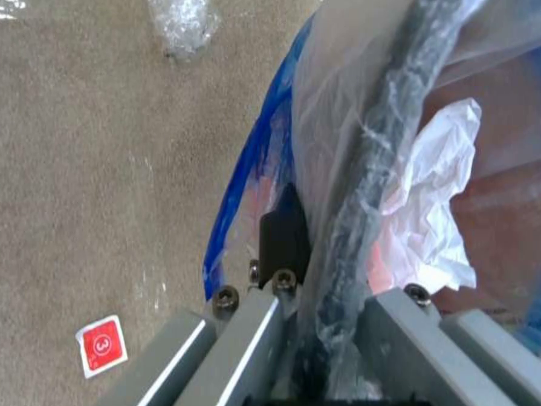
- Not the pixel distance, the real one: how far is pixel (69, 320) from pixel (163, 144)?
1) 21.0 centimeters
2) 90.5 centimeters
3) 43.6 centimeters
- 1
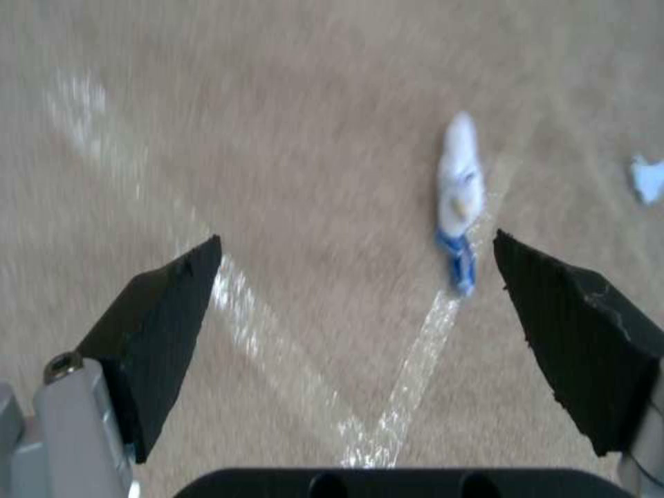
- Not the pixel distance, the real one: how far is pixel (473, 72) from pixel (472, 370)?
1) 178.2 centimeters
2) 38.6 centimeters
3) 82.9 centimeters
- 2
